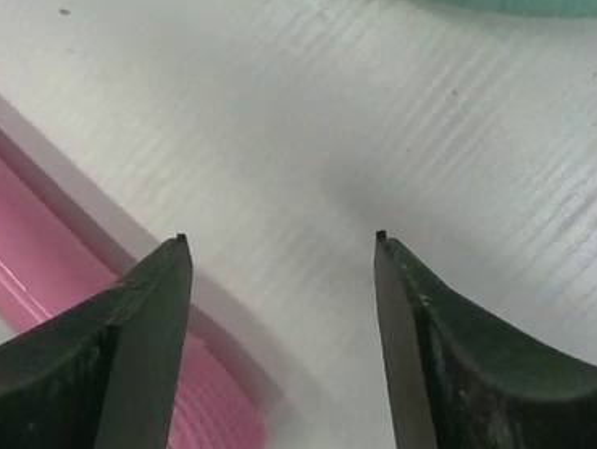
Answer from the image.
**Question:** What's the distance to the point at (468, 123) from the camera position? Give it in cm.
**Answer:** Approximately 18.9 cm

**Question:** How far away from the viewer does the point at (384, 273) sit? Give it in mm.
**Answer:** Approximately 133 mm

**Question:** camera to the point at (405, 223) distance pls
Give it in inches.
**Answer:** Approximately 7.9 in

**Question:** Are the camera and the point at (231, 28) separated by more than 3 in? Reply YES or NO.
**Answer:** YES

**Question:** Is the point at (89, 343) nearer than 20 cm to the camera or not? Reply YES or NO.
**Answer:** YES

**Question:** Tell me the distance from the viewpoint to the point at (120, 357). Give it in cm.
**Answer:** Approximately 9.2 cm

